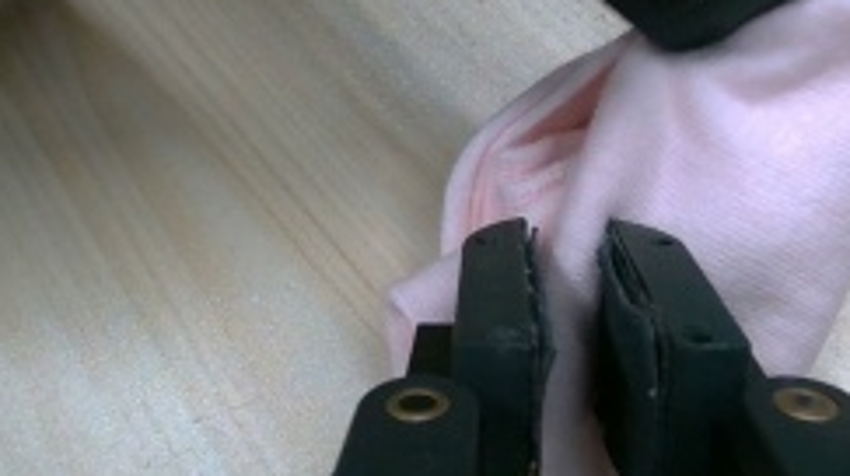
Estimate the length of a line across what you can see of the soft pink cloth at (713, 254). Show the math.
Physical size ≈ 4.9 cm
Opposite edges: (557, 73), (811, 367)
Size in pixels = √((811 − 557)² + (367 − 73)²) = 389 px
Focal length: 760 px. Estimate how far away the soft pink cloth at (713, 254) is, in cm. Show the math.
Depth = focal length × physical size ÷ size in pixels = 760 × 4.9 ÷ 389 = 9.6 cm
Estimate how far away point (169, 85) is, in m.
0.15
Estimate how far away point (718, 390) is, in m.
0.07
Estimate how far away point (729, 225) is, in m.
0.09
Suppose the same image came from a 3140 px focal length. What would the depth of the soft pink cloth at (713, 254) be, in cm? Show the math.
Depth = focal length × physical size ÷ size in pixels = 3140 × 4.9 ÷ 389 = 39.6 cm
